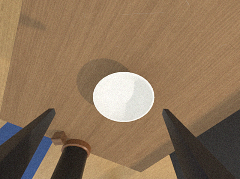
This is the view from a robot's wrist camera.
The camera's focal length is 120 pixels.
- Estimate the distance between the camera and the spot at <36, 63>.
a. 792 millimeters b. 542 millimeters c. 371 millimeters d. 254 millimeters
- d
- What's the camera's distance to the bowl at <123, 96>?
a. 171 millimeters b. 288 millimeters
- b
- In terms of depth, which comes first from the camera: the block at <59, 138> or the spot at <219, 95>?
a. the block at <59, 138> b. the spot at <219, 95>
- b
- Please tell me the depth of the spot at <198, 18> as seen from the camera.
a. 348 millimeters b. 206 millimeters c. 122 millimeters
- b
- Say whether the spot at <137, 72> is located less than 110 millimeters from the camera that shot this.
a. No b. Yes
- a
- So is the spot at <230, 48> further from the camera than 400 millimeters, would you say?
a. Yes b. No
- b
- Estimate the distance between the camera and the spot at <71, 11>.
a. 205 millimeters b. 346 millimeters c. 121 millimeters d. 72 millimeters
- a
